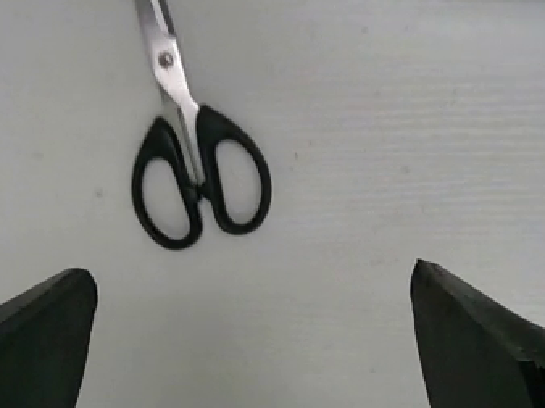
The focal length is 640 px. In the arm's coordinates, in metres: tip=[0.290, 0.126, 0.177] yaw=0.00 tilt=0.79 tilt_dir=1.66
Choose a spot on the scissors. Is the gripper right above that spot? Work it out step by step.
Scissors: pixel (197, 128)
Where the gripper would land: (295, 207)
Gap right in the picture ≈ -0.044 m
Gap up in the picture ≈ 0.038 m
Picture right, in the arm's axes = (cos(yaw), sin(yaw)) = (cos(0.00), sin(0.00)) = (1.000, 0.000)
Picture up, in the arm's axes = (-sin(yaw), cos(yaw)) = (0.000, 1.000)
Move = gap right × picture right + gap up × picture up = -0.044 × (1.000, 0.000) + 0.038 × (0.000, 1.000) = (-0.044, 0.038) m
Target = tip + move = (0.290, 0.126) + (-0.044, 0.038) = (0.246, 0.164) m
Length of the move = √((-0.044)² + 0.038²) = 0.058 m
Lined up (within 0.02 m)? 0.058 ≥ 0.02, so no
